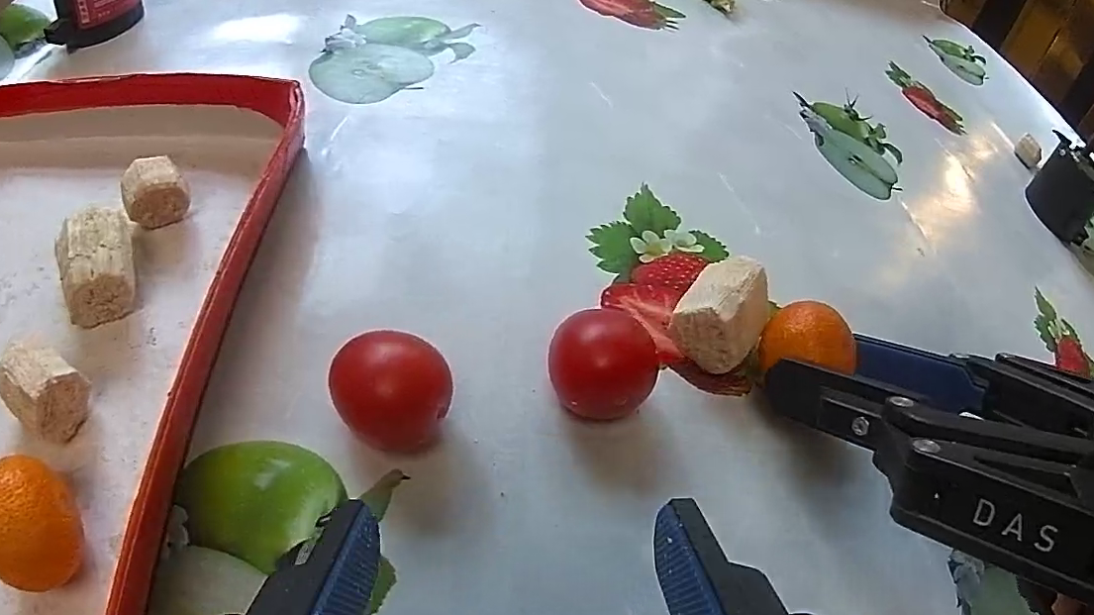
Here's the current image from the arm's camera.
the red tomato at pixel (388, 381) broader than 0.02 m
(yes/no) Yes
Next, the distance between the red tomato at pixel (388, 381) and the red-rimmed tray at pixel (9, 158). 0.240 m
